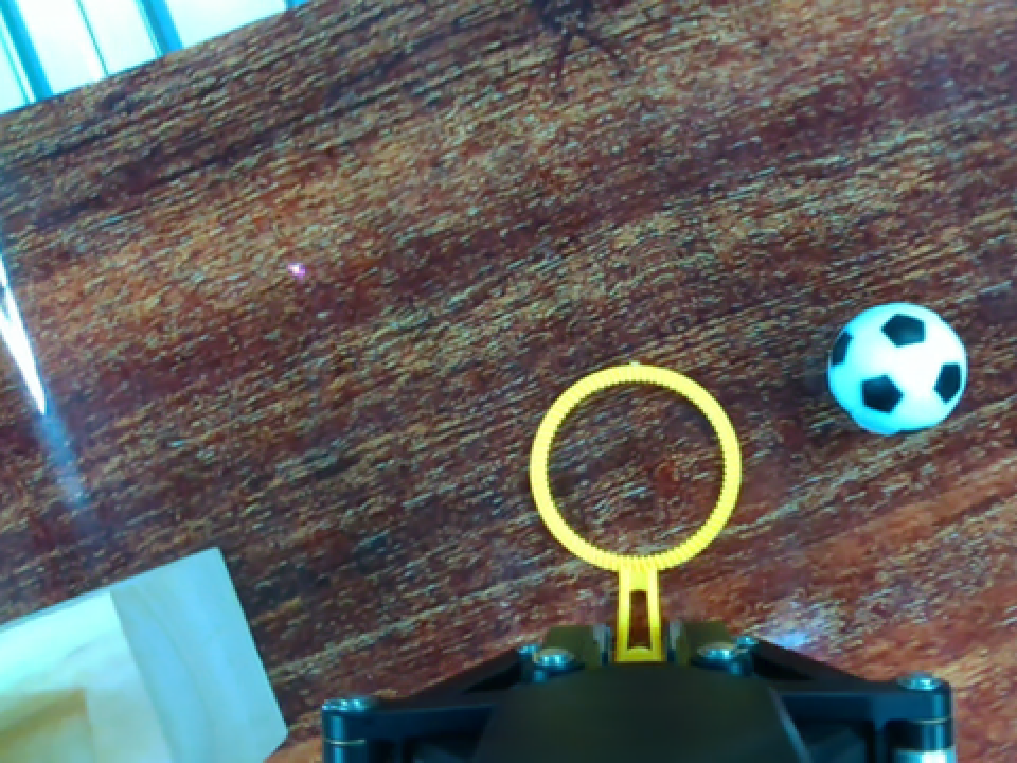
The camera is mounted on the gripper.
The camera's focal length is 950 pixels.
Would you mind estimating how wide the black-and-white ball is? -> 33 mm
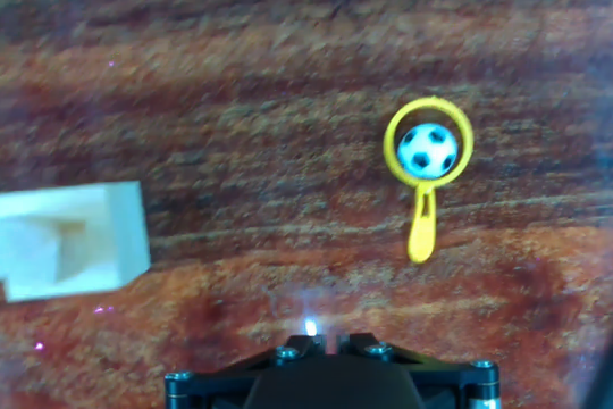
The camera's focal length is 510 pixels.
Would you mind estimating how wide the ball is? -> 39 mm
